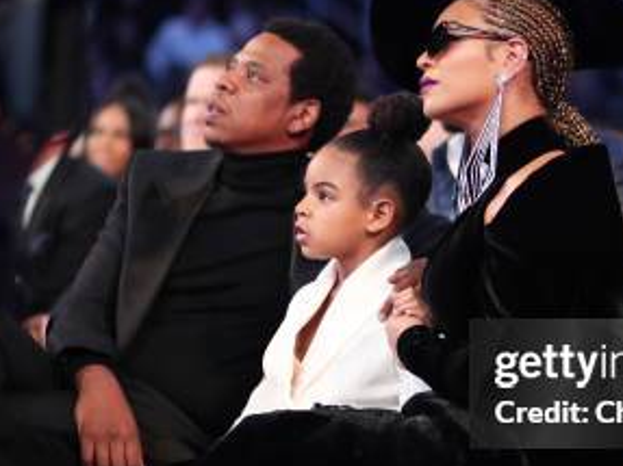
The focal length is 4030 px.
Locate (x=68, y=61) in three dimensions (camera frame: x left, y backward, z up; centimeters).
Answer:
(28, -462, 20)

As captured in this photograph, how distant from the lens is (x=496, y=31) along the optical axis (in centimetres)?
898

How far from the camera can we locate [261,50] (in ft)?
34.7

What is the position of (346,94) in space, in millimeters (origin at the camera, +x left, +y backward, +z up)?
(-93, -10742, 371)

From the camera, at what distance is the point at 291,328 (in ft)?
31.3

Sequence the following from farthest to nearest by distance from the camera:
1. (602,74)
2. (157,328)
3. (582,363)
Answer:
1. (602,74)
2. (157,328)
3. (582,363)

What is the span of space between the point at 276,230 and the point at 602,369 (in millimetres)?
2071

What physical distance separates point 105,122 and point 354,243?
7.41 metres

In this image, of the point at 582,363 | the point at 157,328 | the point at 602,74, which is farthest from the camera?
the point at 602,74

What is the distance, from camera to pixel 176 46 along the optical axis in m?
26.2

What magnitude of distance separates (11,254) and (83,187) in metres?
8.66

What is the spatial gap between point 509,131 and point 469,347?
613 millimetres

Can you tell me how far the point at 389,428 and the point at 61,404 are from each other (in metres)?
1.54

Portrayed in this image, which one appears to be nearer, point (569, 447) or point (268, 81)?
point (569, 447)

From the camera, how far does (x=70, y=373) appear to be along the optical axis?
10209 mm

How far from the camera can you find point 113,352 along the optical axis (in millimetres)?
10310

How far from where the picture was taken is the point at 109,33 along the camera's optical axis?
28015mm

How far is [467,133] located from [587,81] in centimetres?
1862

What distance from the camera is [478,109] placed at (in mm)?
8950

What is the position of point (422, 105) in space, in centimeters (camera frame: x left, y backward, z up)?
(-27, -965, 31)

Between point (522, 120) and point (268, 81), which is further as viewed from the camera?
point (268, 81)

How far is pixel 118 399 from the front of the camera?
9.93 metres

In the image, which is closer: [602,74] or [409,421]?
[409,421]
